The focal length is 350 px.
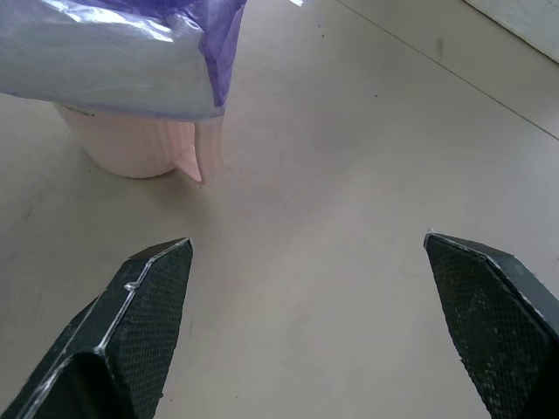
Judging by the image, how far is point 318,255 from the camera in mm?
198

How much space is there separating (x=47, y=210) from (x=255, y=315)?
132mm

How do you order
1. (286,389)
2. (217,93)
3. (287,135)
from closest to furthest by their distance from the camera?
1. (217,93)
2. (286,389)
3. (287,135)

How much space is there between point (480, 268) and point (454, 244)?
1.3 cm

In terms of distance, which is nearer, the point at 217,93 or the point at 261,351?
the point at 217,93

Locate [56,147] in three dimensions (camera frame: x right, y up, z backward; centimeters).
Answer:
(-13.5, 3.9, -21.0)

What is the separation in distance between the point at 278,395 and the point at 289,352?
0.80 inches

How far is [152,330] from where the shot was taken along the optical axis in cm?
7.1

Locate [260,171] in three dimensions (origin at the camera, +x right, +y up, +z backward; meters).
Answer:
(-0.009, 0.024, -0.218)

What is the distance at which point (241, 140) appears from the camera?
226mm

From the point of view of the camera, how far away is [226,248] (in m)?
0.19

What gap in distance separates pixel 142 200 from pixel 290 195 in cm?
8.8

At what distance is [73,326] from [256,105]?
0.20 meters

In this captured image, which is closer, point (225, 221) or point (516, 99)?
point (225, 221)

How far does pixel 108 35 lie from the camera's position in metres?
0.10

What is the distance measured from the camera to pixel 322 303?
0.19 m

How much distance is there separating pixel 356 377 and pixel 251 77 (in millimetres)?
206

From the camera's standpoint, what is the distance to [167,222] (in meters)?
0.20

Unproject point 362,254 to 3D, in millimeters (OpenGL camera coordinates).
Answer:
(51, -26, -200)

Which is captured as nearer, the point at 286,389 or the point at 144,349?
the point at 144,349

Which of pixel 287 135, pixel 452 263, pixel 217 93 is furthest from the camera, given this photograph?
pixel 287 135

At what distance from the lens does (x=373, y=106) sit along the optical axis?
0.25 m

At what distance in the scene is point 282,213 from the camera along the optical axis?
8.19 inches
